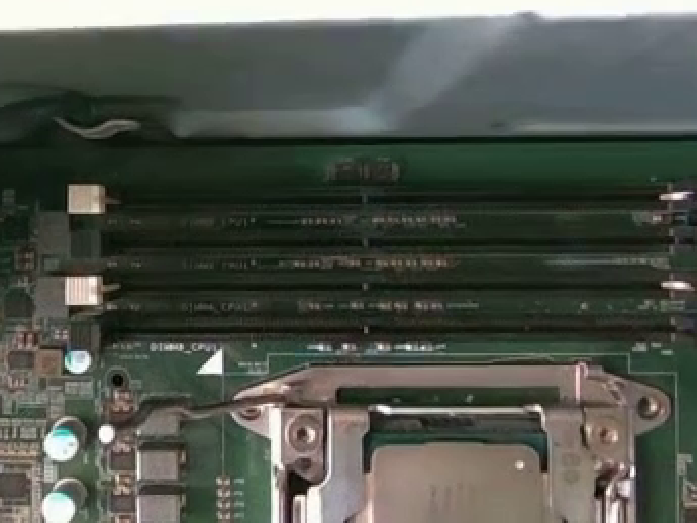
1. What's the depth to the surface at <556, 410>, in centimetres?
19.0
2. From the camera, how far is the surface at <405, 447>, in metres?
0.186
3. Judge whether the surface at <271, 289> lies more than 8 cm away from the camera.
yes
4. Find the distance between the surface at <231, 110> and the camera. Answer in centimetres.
16.4
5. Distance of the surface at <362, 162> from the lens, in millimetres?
189
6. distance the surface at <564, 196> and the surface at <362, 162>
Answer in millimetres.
47
